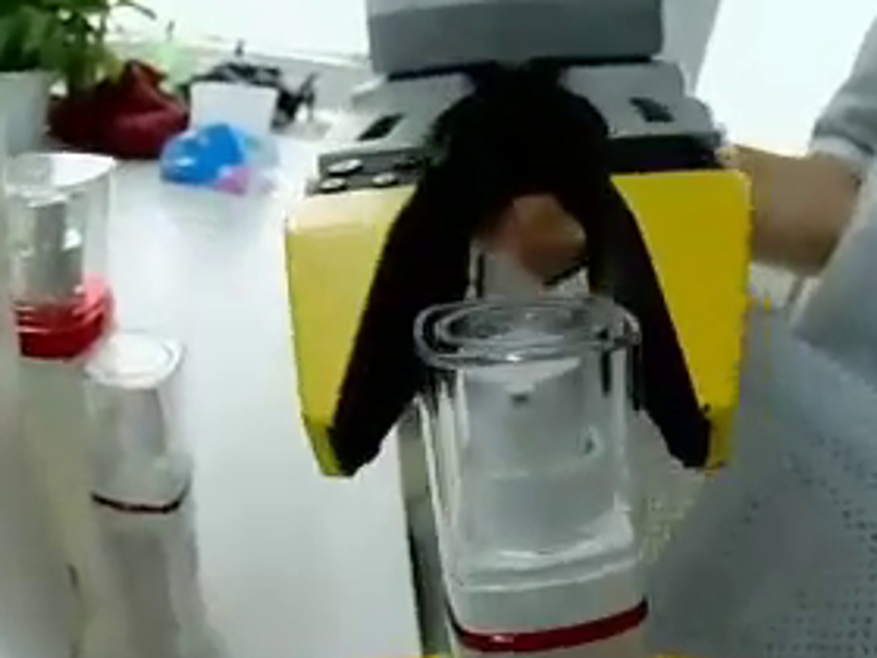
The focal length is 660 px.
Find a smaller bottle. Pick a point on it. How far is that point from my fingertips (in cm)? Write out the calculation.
Where the fingertips would meet: pixel (515, 635), depth ≈ 12.4 cm
Smaller bottle: pixel (530, 374), depth ≈ 8.2 cm
Ahead = object depth − fingertip depth = 8.2 − 12.4 = -4.2 cm
Right of the fingertips ≈ 0.3 cm
Down from the fingertips ≈ -5.1 cm
Distance = √(ahead² + right² + down²) = √((-4.2)² + 0.3² + (-5.1)²) = 6.6 cm
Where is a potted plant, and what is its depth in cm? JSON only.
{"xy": [14, 29], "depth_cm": 55.1}
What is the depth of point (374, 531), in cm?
29.8
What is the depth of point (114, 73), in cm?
77.3
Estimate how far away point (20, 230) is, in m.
0.13
